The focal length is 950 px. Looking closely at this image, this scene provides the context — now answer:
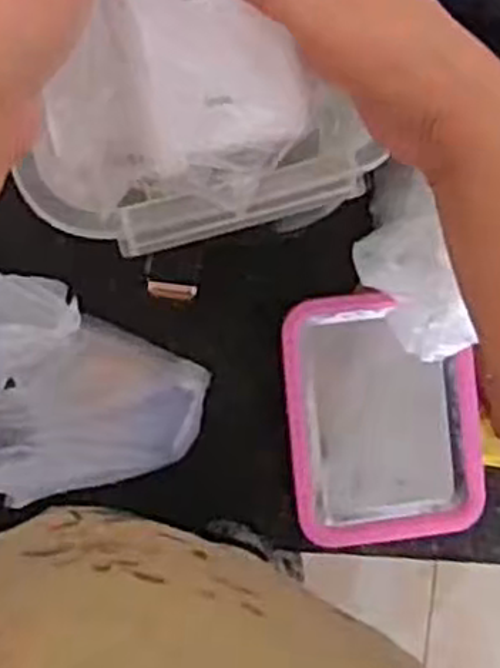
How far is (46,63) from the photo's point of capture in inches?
12.22

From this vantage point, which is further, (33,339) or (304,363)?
(304,363)

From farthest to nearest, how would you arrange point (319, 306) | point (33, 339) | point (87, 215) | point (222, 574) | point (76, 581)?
point (319, 306) > point (33, 339) > point (87, 215) > point (222, 574) > point (76, 581)

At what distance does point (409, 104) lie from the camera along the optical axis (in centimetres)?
33.2

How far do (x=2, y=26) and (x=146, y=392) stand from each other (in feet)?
1.69

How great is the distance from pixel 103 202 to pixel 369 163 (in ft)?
0.39

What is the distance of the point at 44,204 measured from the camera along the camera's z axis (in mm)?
407

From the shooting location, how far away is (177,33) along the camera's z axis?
37.1 cm

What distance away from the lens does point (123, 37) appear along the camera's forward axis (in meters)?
0.37

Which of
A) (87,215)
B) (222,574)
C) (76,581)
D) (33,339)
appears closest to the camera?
(76,581)

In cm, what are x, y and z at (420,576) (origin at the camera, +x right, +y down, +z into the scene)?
(24.7, 34.2, 141.3)

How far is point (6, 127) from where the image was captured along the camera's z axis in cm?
30.6

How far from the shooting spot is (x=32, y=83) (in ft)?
1.02

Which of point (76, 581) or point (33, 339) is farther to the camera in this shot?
point (33, 339)

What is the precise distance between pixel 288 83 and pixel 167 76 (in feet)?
0.16

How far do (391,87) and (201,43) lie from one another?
8.4 cm

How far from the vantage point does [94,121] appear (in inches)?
15.30

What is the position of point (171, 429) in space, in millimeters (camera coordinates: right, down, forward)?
(-65, 78, 830)

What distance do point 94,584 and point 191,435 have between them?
54.3 cm

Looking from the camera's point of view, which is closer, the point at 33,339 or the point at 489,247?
the point at 489,247

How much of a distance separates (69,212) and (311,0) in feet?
0.46

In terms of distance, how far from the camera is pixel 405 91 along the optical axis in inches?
13.02

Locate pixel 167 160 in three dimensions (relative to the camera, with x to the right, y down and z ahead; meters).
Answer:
(-0.033, -0.069, 0.377)
